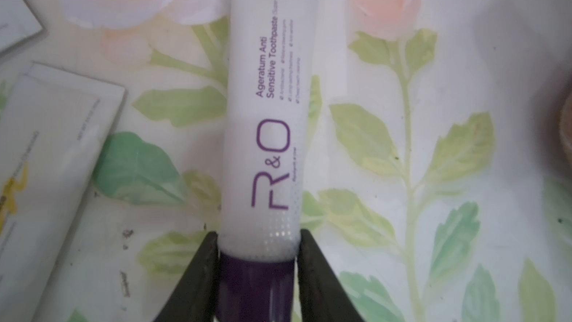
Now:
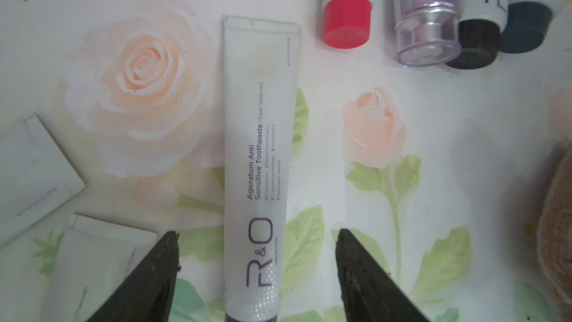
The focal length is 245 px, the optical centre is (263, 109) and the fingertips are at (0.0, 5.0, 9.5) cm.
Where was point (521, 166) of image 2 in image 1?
[558, 50]
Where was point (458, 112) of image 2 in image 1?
out of view
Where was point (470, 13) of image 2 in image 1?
out of view
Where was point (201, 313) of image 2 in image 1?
[175, 184]
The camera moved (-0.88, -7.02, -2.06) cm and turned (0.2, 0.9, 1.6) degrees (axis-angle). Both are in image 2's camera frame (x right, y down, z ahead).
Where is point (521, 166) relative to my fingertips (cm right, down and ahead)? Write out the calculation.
In image 1: (558, 50)
Lens distortion: small
With the camera's turn undone = (558, 50) rotated by (-0.2, -0.9, -1.6) degrees = (547, 44)
Disparity in y = 44 − 166 = -122 px
Pixels from centre = 44 − 109 = -65 px
Depth = (focal length × move down − pixels from centre × move ahead) / disparity = (245 × (-7.02) − (-65) × (-2.06)) / (-122) = (-1719.9 − 133.9) / (-122) = -1853.8 / (-122) = 15.2 cm
Right of the camera ≈ 16.2 cm
Down from the camera ≈ 3.3 cm
From the fingertips = (right, down, depth) − fingertips = (16.2, 3.3, 15.2) − (0.0, 5.0, 9.5) = (16.2, -1.7, 5.7) cm
Is that point where the fingertips would close? no
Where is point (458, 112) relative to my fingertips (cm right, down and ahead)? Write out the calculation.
In image 1: out of view, so can't triangulate
Estimated depth ≈ 15.9 cm
Right of the camera = (x − centre x) × depth / focal length = (458 − 263) × 15.9 / 245 = 12.7 cm
Down from the camera = (y − centre y) × depth / focal length = (112 − 109) × 15.9 / 245 = 0.2 cm
From the fingertips = (right, down, depth) − fingertips = (12.7, 0.2, 15.9) − (0.0, 5.0, 9.5) = (12.7, -4.8, 6.4) cm
Is that point where the fingertips would close? no
